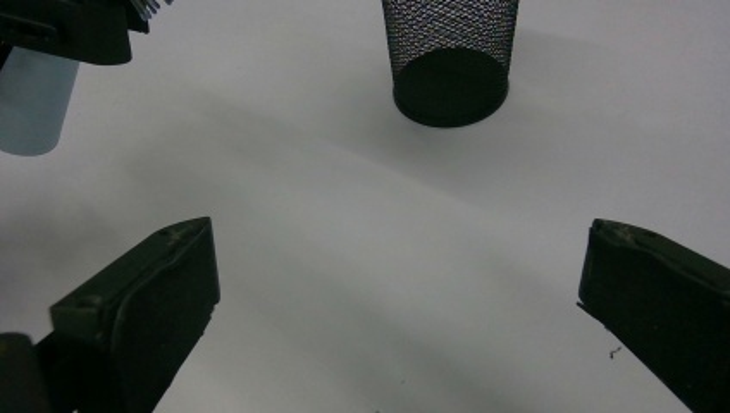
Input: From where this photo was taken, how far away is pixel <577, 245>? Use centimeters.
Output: 19.5 cm
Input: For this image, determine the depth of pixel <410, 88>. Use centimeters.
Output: 24.6 cm
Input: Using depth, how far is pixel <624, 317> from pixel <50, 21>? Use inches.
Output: 7.7 in
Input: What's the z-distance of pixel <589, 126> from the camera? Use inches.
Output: 9.3 in
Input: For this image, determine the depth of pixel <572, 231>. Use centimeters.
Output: 20.0 cm
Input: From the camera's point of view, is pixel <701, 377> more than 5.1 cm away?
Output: yes
